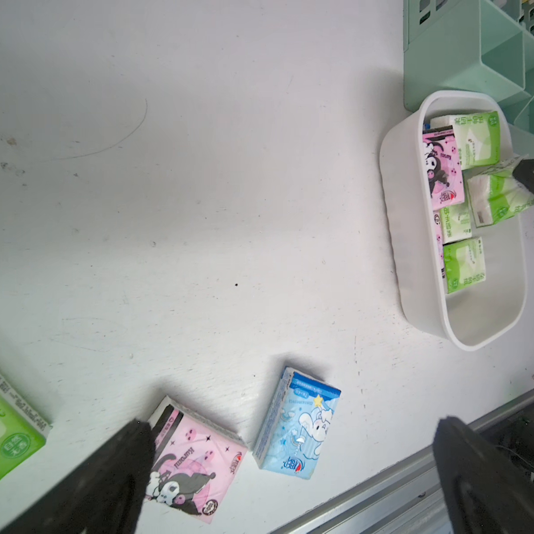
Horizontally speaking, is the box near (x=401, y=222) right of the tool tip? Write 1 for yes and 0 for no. 1
